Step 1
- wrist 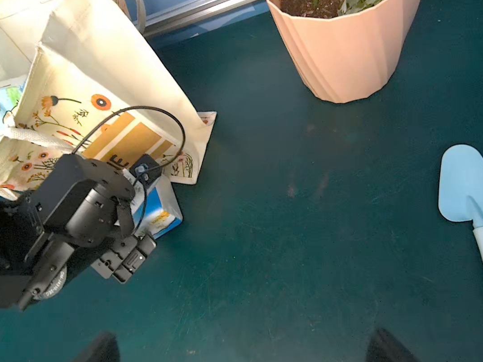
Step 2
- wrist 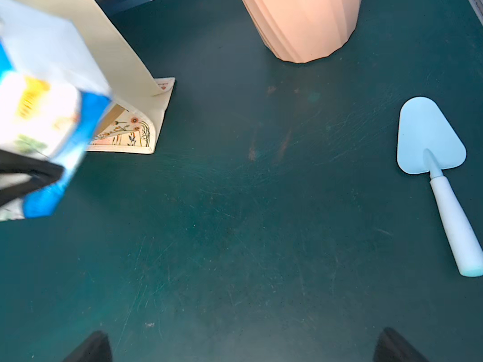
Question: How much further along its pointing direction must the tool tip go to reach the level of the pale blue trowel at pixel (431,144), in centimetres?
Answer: 29.0

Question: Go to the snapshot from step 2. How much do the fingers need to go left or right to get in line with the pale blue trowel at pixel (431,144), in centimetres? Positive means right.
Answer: 23.8

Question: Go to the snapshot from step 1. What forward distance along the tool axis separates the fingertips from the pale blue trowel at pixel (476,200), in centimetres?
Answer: 26.2

